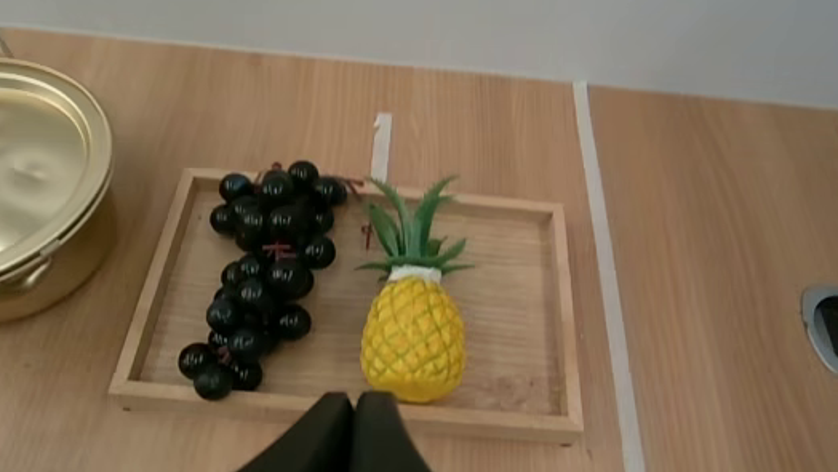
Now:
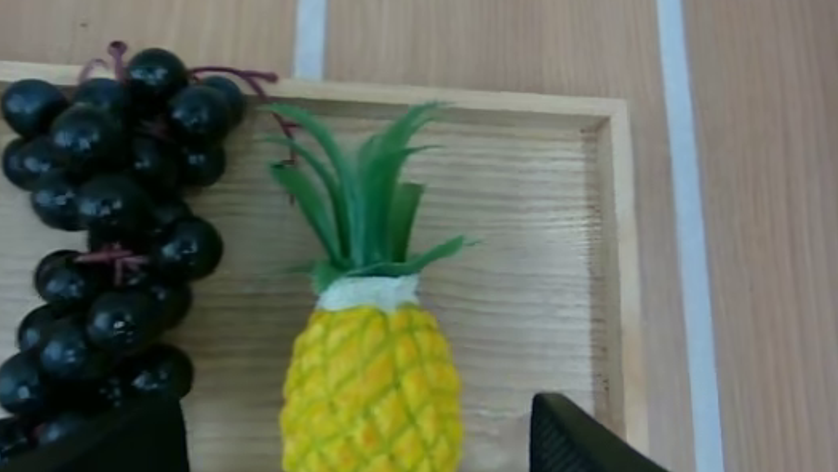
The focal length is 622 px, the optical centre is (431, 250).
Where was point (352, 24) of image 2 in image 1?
[404, 166]
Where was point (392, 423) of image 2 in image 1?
[427, 328]
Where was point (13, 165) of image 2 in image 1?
[218, 217]
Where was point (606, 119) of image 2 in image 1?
[551, 213]
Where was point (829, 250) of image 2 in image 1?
[699, 299]
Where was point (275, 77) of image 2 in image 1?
[362, 183]
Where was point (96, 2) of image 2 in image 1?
[259, 149]
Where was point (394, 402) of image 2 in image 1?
[428, 318]
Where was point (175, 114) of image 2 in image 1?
[316, 188]
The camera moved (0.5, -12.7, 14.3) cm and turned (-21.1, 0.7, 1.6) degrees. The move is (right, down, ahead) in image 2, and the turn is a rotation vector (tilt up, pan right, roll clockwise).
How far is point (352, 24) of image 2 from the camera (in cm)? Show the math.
In image 1: (404, 166)
Lens distortion: small
Without the rotation = (404, 166) rotated by (21.1, -0.7, -1.6) degrees = (386, -91)
Parallax in y = -91 − 24 = -115 px
Pixels from centre = -91 − 250 = -341 px
Depth = (focal length × move down − pixels from centre × move ahead) ÷ parallax = (622 × (-12.7) − (-341) × 14.3) ÷ (-115) = (-7899.4 − (-4876.3)) ÷ (-115) = -3023.1 ÷ (-115) = 26.3 cm
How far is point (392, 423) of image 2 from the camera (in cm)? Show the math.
In image 1: (427, 328)
Lens distortion: small
Without the rotation = (427, 328) rotated by (21.1, -0.7, -1.6) degrees = (418, 96)
Parallax in y = 96 − 423 = -327 px
Pixels from centre = 96 − 250 = -154 px
Depth = (focal length × move down − pixels from centre × move ahead) ÷ parallax = (622 × (-12.7) − (-154) × 14.3) ÷ (-327) = (-7899.4 − (-2202.2)) ÷ (-327) = -5697.2 ÷ (-327) = 17.4 cm
